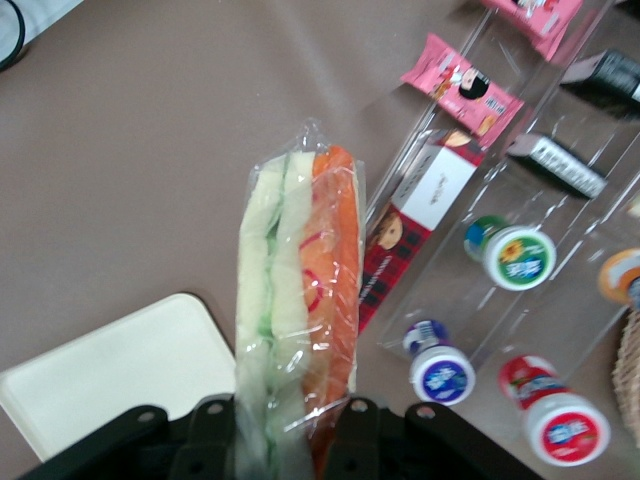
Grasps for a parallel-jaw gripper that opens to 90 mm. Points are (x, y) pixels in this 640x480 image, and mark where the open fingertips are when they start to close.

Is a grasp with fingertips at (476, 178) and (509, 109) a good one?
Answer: No

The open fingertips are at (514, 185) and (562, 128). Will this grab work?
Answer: Yes

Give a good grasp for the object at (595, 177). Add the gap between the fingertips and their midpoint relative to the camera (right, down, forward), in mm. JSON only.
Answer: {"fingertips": [[532, 190], [568, 142]], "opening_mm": 52, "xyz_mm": [214, -70, 362]}

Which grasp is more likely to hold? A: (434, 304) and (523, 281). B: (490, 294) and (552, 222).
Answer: B

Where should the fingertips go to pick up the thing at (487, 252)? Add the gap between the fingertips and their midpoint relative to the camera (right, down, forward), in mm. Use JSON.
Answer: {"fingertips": [[483, 284], [534, 217]], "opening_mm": 77, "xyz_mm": [171, 10, 356]}

